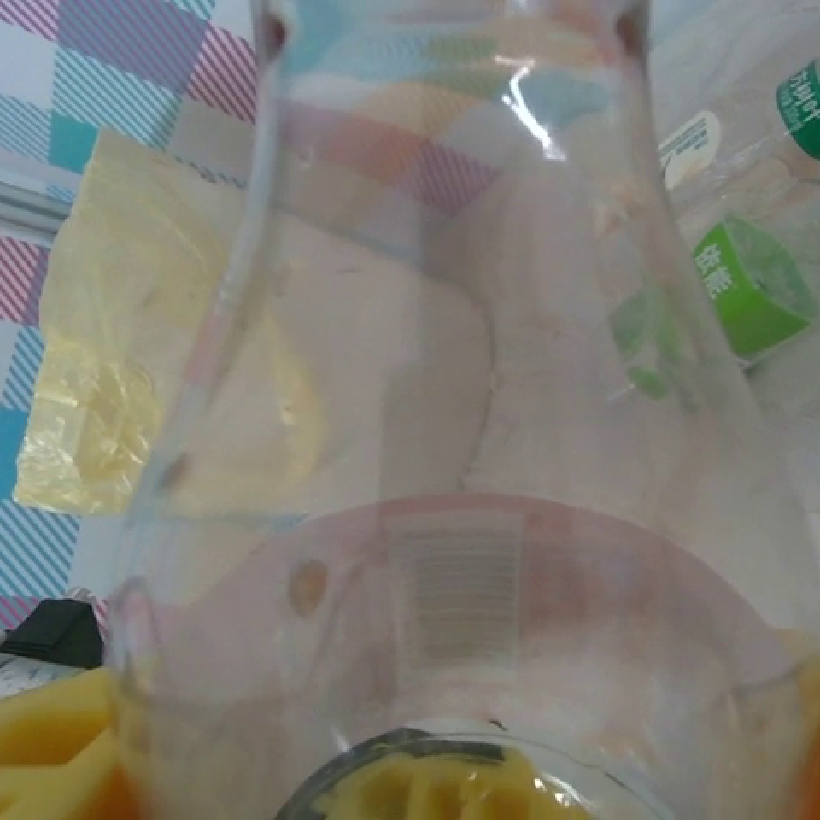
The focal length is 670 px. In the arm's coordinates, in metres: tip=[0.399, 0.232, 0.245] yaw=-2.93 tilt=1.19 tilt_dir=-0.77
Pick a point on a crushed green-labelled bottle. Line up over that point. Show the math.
Crushed green-labelled bottle: at (726, 291)
Going straight down, the gripper lands: right of the image
Error right in the image ≈ -0.061 m
Error up in the image ≈ 0.160 m
Image right, in the arm's axes = (cos(yaw), sin(yaw)) = (cos(-2.93), sin(-2.93)) = (-0.978, -0.210)
Image up, in the arm's axes = (-sin(yaw), cos(yaw)) = (0.210, -0.978)
Move = error right × image right + error up × image up = -0.061 × (-0.978, -0.210) + 0.160 × (0.210, -0.978) = (0.093, -0.144) m
New position = tip + move = (0.399, 0.232) + (0.093, -0.144) = (0.492, 0.088) m
Length of the move = √(0.093² + (-0.144)²) = 0.171 m
Lined up before the move (within 0.02 m)? 0.171 ≥ 0.02, so no
